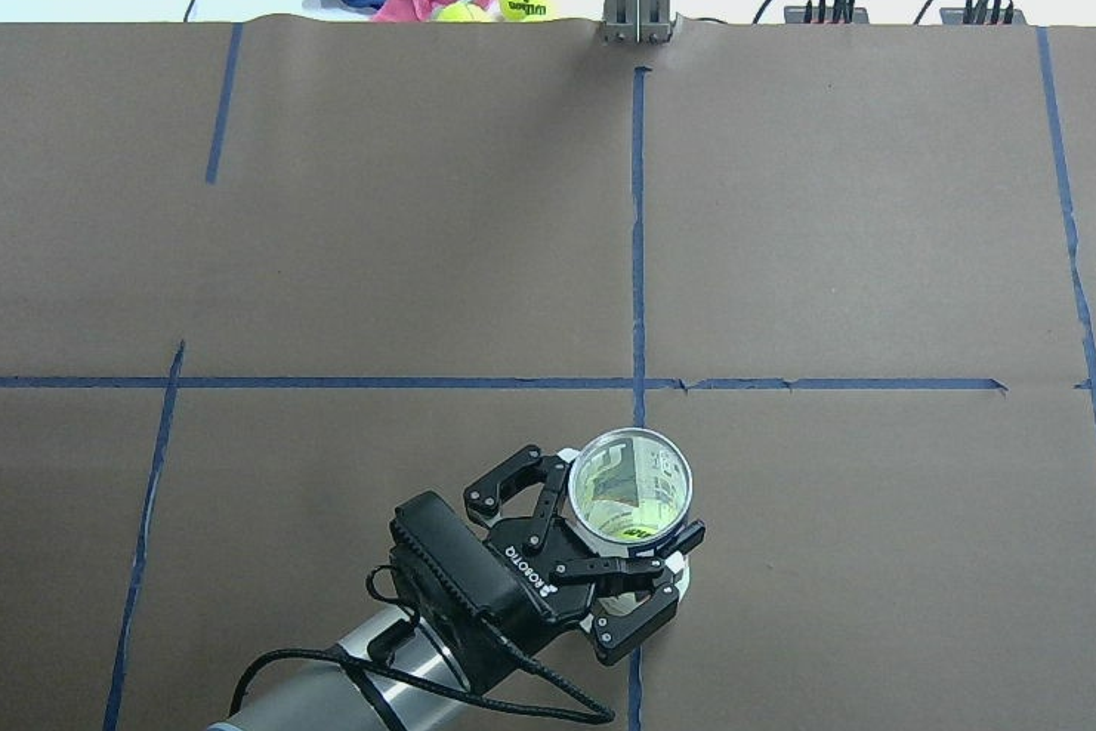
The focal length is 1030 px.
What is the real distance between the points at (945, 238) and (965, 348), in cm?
11.3
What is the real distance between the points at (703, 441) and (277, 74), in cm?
56.4
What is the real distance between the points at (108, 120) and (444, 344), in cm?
41.3
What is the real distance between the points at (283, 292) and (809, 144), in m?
0.509
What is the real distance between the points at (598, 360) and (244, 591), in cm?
34.8
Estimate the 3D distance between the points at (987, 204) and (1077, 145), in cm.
11.0
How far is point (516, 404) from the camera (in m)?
0.891
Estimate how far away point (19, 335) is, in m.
0.908
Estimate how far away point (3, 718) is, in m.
0.790
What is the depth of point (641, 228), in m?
0.953
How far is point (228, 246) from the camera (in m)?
0.940
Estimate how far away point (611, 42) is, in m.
1.024
